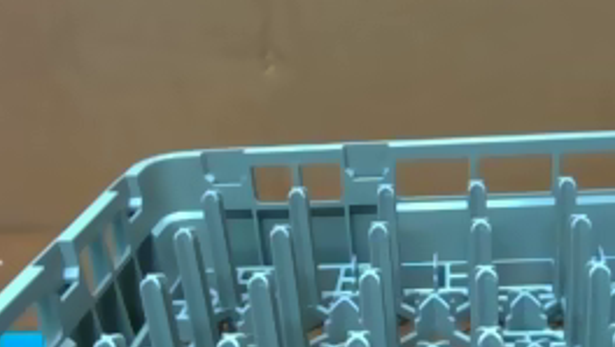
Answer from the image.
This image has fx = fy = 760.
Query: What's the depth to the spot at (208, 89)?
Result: roughly 61.8 centimetres
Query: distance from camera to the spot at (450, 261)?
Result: roughly 49.2 centimetres
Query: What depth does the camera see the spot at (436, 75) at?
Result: roughly 58.3 centimetres
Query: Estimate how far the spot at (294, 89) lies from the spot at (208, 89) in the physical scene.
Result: roughly 6.9 centimetres
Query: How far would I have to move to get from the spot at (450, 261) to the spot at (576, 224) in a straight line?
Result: roughly 8.8 centimetres
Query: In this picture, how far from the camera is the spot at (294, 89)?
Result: roughly 60.6 centimetres
